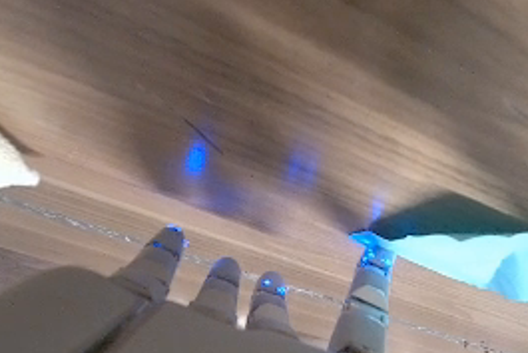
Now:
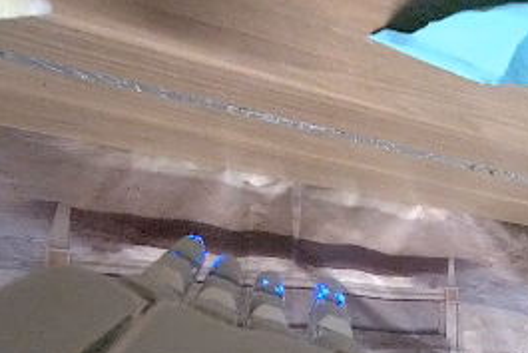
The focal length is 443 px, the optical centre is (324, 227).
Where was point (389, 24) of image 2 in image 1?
[370, 229]
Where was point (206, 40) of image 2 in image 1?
[191, 215]
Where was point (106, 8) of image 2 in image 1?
[96, 180]
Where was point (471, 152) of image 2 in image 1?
[463, 332]
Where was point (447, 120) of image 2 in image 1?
[436, 305]
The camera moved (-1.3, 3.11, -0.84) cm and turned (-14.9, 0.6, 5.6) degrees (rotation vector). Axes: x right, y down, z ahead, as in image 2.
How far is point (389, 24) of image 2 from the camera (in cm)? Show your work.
In image 1: (370, 229)
Lens distortion: small, but non-square pixels can throw off triangulation
Depth by eye: about 19.2 cm
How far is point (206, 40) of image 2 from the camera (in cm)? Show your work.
In image 1: (191, 215)
Lens distortion: small, but non-square pixels can throw off triangulation
Depth by eye: about 22.7 cm
